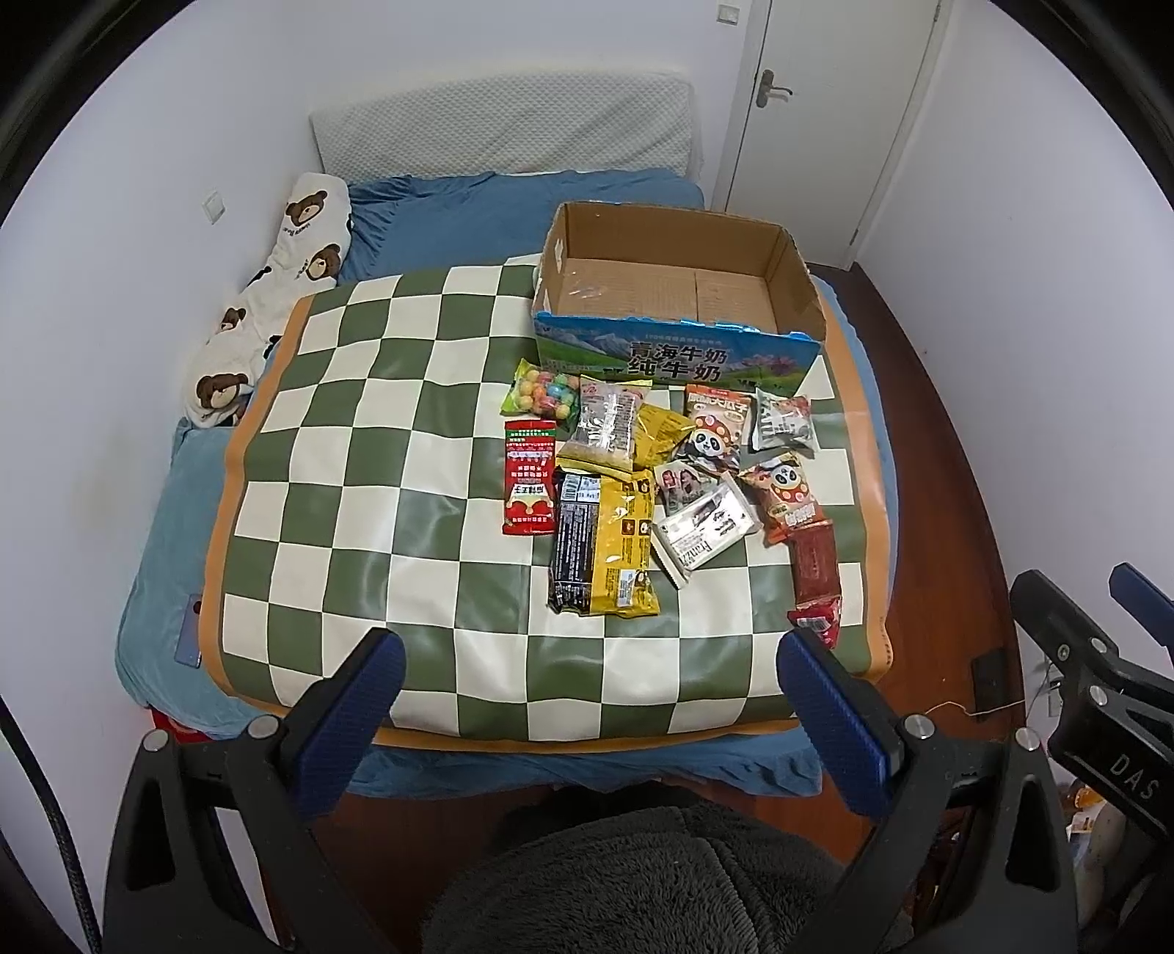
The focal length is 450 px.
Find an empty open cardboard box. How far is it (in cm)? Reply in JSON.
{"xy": [676, 294], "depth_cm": 59.5}
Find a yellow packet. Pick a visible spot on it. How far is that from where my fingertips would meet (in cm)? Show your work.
Where the fingertips would meet: at (591, 612), depth ≈ 13.1 cm
Yellow packet: at (624, 547), depth ≈ 45.6 cm
Forward = object depth − fingertip depth = 45.6 − 13.1 = 32.5 cm
Right of the fingertips ≈ 3.3 cm
Down from the fingertips ≈ 1.9 cm
Distance = √(forward² + right² + down²) = √(32.5² + 3.3² + 1.9²) = 32.7 cm
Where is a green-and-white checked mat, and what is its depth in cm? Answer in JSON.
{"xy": [353, 470], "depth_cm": 49.7}
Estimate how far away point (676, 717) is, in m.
0.446
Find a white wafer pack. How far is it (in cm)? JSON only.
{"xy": [705, 530], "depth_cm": 47.5}
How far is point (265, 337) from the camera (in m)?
0.947
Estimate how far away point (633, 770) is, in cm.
59.1
